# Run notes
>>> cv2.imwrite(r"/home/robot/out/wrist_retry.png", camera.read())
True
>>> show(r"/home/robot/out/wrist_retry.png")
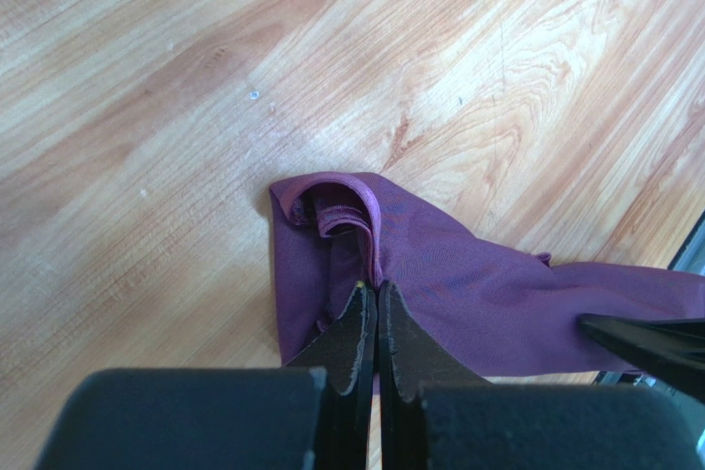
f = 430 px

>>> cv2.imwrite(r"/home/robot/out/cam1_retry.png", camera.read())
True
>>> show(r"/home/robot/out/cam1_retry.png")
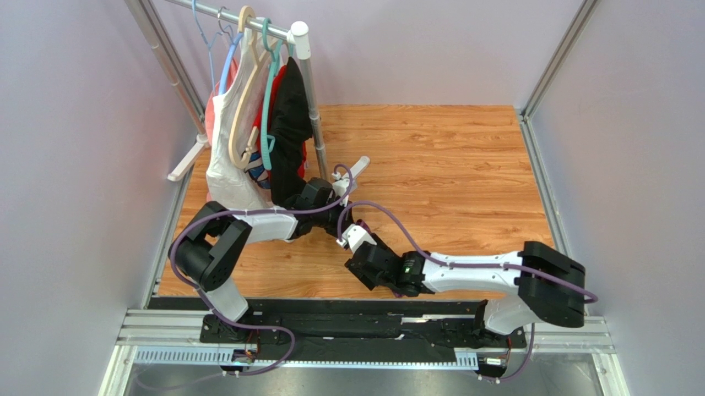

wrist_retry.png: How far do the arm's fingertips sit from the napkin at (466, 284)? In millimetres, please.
about 50 mm
